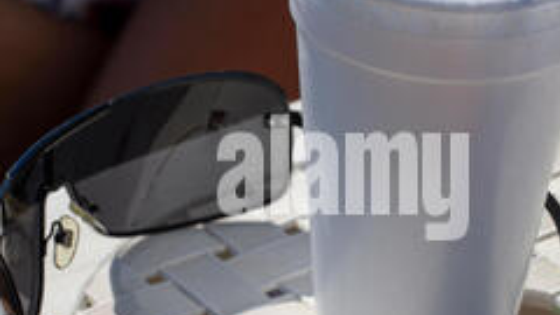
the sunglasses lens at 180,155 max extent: 7.3 cm
